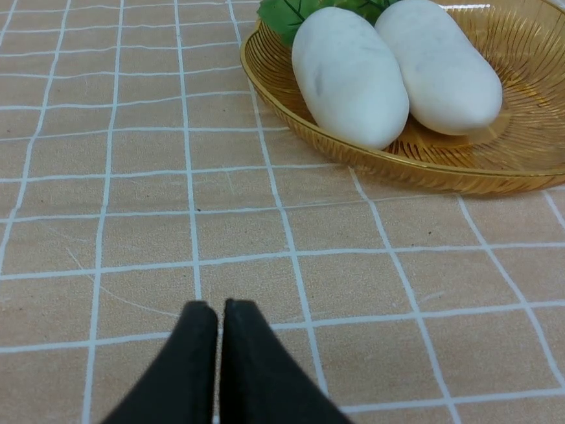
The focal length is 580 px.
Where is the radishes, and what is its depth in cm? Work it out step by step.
Pixel: (349, 77)
Edge pixels: (304, 99), (396, 60)
Apparent span = sqrt((396 - 304)^2 + (99 - 60)^2) = 100 px
True span: about 5.5 cm
Distance from the camera = focal length * true span / apparent span = 580 * 5.5 / 100 = 31.9 cm
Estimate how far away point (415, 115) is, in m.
0.346
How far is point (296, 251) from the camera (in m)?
0.292
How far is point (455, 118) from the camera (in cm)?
32.5
